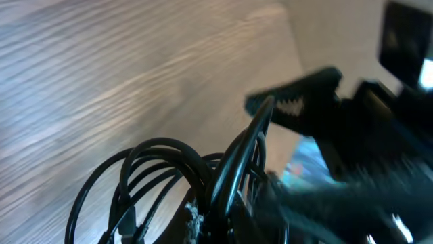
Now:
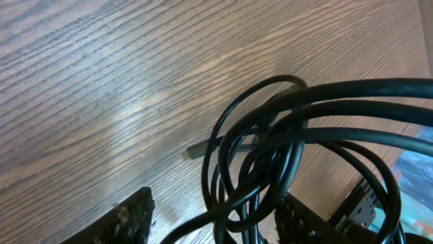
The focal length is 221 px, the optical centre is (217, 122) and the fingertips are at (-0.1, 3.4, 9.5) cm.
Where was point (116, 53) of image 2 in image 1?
out of view
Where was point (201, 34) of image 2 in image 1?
[101, 63]
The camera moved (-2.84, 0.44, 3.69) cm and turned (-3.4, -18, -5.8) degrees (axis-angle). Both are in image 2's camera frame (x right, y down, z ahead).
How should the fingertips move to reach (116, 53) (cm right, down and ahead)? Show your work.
Match in image 1: out of view, so can't triangulate
Depth by eye: about 23.2 cm
Right of the camera = (x - centre x) * depth / focal length = (116 - 217) * 23.2 / 221 = -10.6 cm
Down from the camera = (y - centre y) * depth / focal length = (53 - 122) * 23.2 / 221 = -7.2 cm
From the fingertips = (right, down, depth) - fingertips = (-10.6, -7.2, 23.2) - (-0.1, 3.4, 9.5) = (-10.5, -10.6, 13.7) cm
If I closed now, would that point be between the fingertips? no
